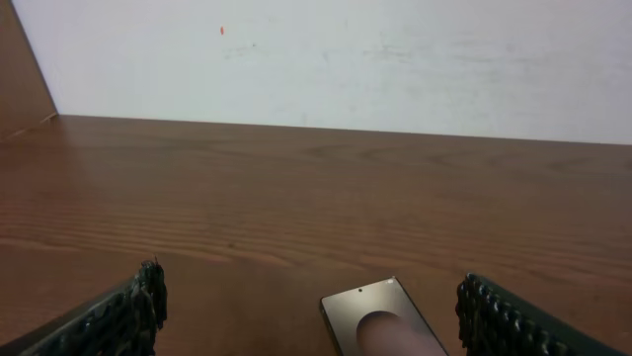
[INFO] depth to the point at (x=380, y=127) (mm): 615
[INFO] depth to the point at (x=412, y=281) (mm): 308
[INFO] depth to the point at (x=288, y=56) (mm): 555
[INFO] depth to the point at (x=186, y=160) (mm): 494
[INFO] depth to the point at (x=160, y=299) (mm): 98
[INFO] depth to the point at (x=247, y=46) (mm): 550
